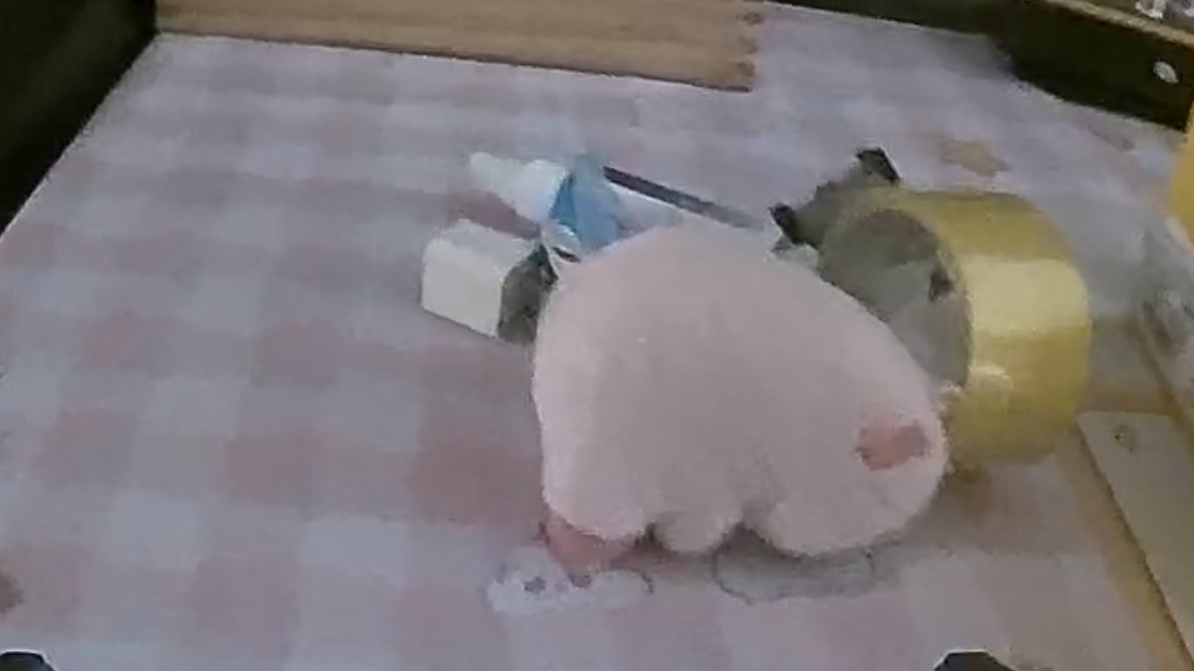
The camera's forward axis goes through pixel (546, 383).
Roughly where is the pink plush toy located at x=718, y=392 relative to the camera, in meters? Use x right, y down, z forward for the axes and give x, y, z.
(0.056, 0.010, 0.318)
